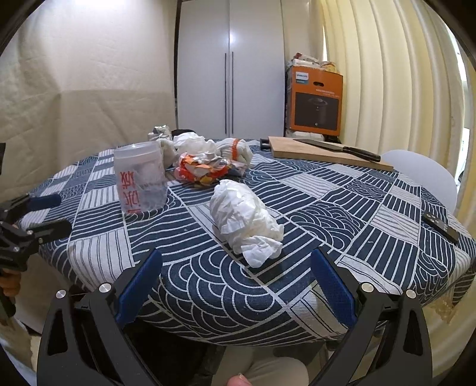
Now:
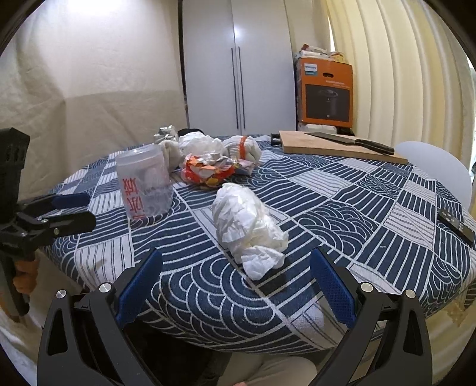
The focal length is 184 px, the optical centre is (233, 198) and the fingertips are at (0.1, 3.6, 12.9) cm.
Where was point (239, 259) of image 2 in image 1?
[239, 249]
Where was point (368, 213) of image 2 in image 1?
[355, 212]
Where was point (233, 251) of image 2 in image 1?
[232, 243]
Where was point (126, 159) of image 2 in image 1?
[125, 152]
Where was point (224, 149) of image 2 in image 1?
[217, 150]
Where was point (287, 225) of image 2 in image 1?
[280, 221]
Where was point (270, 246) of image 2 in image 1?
[268, 236]
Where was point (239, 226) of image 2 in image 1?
[239, 217]
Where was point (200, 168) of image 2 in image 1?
[195, 166]
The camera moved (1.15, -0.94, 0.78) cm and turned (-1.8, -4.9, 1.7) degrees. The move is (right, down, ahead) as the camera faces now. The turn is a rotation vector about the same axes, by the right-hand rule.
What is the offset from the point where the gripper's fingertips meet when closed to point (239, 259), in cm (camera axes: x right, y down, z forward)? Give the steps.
In image 1: (239, 249)
Lens distortion: small
Corrected for the turn = (239, 249) rotated by (1.8, 4.9, -1.7) degrees = (256, 243)
Disparity in x = 256 - 239 = 17 px
Pixels from centre = 256 - 233 = 23 px
Depth = (focal length * move right - pixels from centre * move ahead) / disparity = (184 * 1.15 - 23 * 0.78) / 17 = (211.6 - 17.94) / 17 = 193.66 / 17 = 11.4 cm
Right of the camera = (x - centre x) * depth / focal length = (239 - 233) * 11.4 / 184 = 0.4 cm
Down from the camera = (y - centre y) * depth / focal length = (259 - 198) * 11.4 / 184 = 3.8 cm
Offset = (right, down, depth) - fingertips = (0.4, 3.8, 11.4) - (0.1, 3.6, 12.9) = (0.3, 0.2, -1.5) cm
Would the fingertips close on that exact spot? yes
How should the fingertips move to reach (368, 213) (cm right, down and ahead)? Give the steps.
In image 1: (355, 212)
Lens distortion: too large to triangulate
Estimated depth ~ 17.2 cm
Right of the camera ~ 15.8 cm
Down from the camera ~ 1.7 cm
Offset = (right, down, depth) - fingertips = (15.8, 1.7, 17.2) - (0.1, 3.6, 12.9) = (15.7, -1.9, 4.3) cm
Would the fingertips close on that exact spot? no
